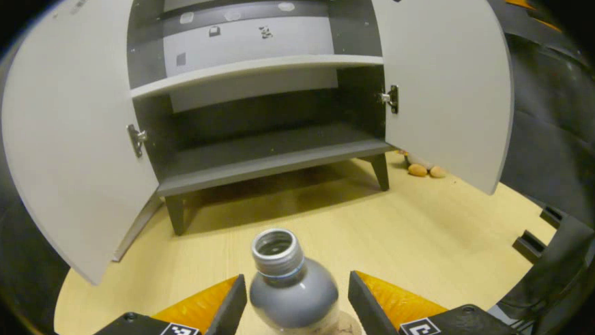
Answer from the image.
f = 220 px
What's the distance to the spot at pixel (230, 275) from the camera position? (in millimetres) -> 280mm
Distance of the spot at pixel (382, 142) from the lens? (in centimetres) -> 39.0cm
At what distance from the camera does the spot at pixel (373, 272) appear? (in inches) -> 10.2in
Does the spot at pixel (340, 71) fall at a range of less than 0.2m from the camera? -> no
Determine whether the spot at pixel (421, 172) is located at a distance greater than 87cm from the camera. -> no
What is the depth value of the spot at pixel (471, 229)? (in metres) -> 0.288m
